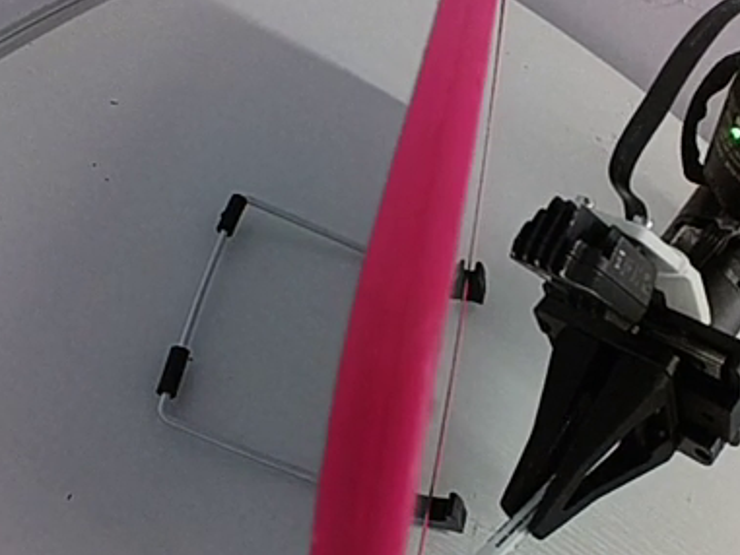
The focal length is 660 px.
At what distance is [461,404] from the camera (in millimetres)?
390

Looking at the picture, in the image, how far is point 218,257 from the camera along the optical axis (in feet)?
1.298

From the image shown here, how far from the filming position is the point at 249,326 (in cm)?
37.5

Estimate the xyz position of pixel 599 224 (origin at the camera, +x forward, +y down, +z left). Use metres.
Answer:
(0.203, -0.018, -0.073)

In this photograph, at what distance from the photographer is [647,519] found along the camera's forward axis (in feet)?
1.267

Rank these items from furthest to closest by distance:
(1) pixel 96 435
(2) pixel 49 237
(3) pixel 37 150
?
(3) pixel 37 150
(2) pixel 49 237
(1) pixel 96 435

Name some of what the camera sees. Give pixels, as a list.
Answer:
- wire stand (173, 371)

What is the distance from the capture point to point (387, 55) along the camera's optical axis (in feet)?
1.858

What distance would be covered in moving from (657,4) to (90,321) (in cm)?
65.4

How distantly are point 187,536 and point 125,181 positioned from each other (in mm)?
227

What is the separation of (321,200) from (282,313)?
0.312 feet

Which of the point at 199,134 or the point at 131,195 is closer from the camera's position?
the point at 131,195

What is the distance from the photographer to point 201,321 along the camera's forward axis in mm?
368

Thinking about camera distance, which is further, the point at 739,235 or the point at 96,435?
the point at 96,435

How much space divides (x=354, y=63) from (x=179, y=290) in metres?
0.272

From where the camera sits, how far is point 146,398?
13.05 inches

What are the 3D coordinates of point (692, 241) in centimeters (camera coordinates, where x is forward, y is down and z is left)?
(27.8, -1.8, -14.7)

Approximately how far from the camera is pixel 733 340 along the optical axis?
22.9 cm
